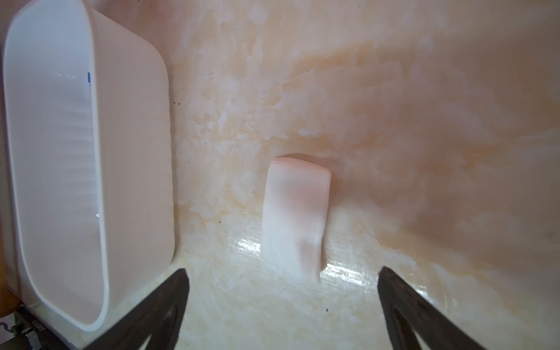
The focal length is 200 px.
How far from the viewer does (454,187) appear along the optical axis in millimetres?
108

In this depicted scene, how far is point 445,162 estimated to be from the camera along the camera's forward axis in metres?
0.109

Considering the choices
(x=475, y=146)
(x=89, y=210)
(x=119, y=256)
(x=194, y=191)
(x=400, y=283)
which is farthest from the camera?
(x=89, y=210)

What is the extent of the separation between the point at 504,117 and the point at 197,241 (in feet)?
0.758

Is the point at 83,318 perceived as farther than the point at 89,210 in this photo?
No

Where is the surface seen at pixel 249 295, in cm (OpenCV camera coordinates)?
(-2.7, 10.2, 16.9)

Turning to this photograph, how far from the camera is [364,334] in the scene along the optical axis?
0.436 feet

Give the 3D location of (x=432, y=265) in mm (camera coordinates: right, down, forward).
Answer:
(88, 53, 115)

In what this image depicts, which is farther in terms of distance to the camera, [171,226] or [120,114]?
[171,226]

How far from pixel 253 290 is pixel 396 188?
0.136 metres

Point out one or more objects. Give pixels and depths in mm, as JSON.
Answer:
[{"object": "cloth", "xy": [293, 218], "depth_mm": 148}]

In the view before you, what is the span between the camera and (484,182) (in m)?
0.103

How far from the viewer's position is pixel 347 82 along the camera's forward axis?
0.126 m

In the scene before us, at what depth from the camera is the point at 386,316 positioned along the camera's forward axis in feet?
0.292

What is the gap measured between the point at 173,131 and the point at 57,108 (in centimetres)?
15.5

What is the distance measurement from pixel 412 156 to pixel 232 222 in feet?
0.465

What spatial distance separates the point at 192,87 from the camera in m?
0.179

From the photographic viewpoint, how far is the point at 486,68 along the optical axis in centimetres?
10.0
